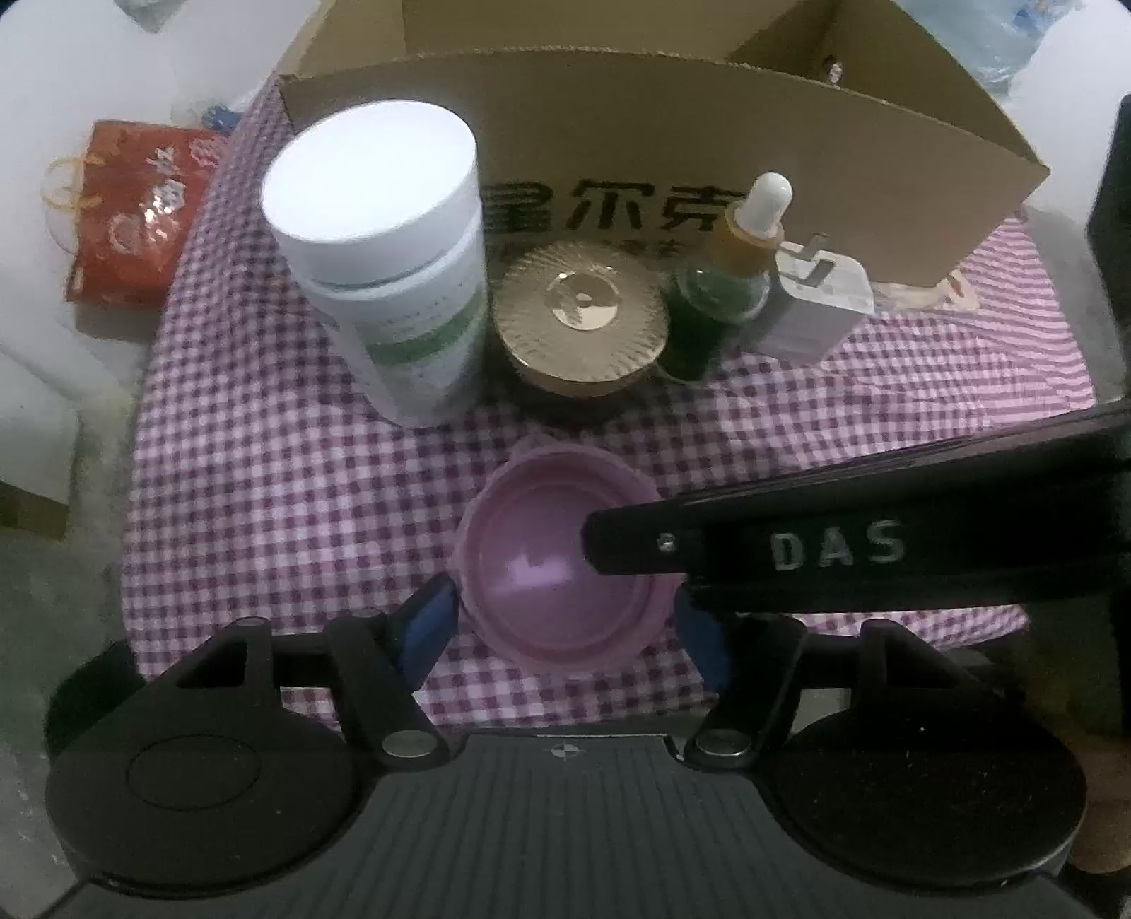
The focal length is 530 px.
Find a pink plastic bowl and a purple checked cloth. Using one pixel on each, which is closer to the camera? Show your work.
Pink plastic bowl: pixel (536, 573), depth ≈ 15.3 cm
Purple checked cloth: pixel (282, 495), depth ≈ 17.8 cm
Comparison: 15.3 < 17.8
Closer: pink plastic bowl
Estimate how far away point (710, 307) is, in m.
0.16
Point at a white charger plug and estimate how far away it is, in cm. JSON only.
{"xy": [812, 303], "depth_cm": 17.0}
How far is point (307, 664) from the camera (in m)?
0.08
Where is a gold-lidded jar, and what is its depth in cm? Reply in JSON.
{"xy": [580, 311], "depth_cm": 16.2}
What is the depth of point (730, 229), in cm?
13.3
